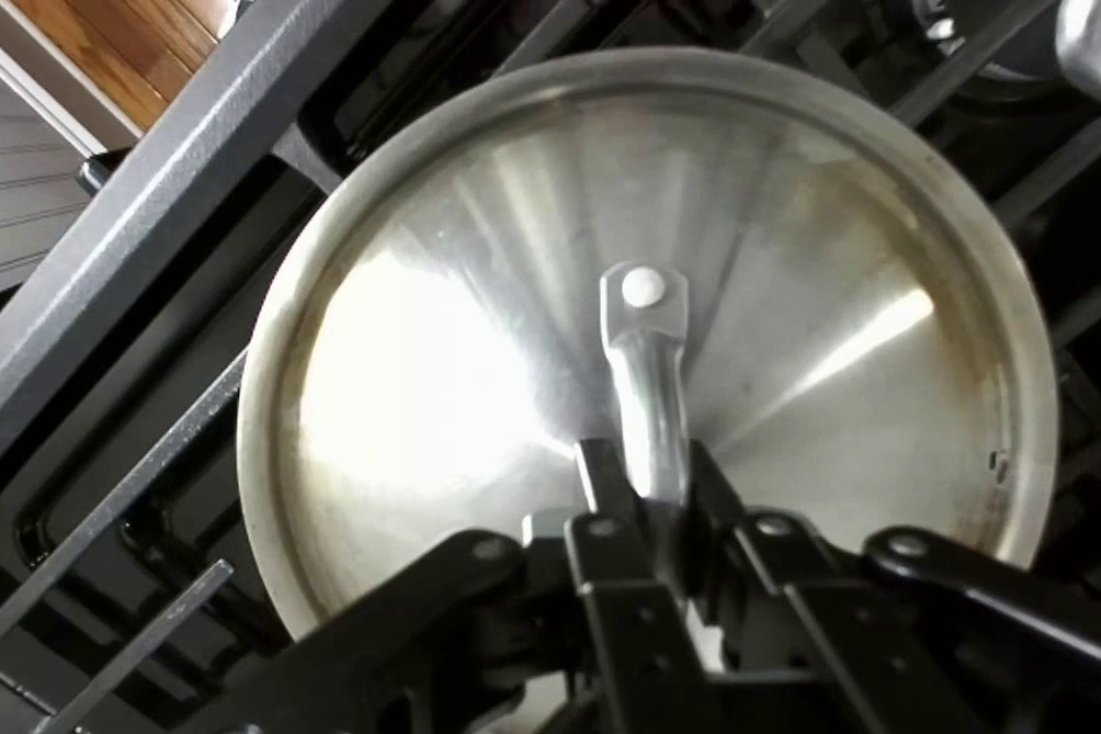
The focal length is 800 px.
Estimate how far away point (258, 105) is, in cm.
27.2
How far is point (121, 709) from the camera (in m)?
0.395
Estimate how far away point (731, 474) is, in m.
0.172
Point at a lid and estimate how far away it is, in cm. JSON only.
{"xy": [684, 162], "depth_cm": 17.6}
